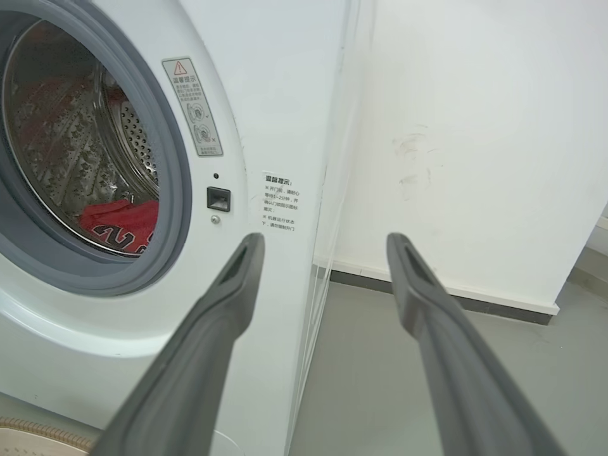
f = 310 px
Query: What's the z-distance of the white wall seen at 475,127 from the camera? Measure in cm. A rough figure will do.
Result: 76 centimeters.
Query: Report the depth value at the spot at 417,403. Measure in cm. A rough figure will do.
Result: 66 centimeters.
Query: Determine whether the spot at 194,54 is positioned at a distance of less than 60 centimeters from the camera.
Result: Yes.
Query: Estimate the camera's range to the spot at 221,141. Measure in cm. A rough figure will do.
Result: 28 centimeters.
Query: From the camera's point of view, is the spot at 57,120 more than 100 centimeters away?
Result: No.
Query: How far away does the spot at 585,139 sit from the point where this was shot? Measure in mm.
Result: 707 millimeters.
